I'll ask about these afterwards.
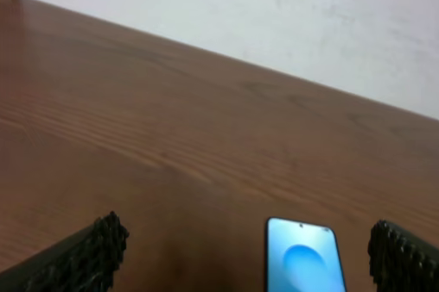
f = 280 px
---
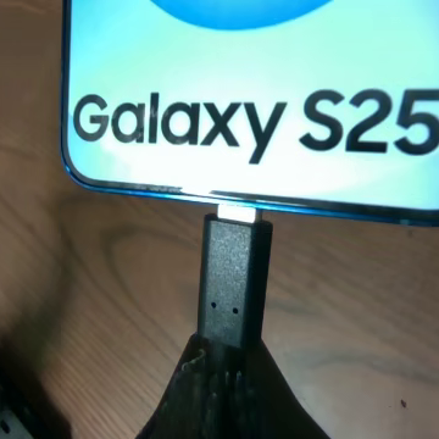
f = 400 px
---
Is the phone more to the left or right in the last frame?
right
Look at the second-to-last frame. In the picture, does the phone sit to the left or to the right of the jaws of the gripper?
right
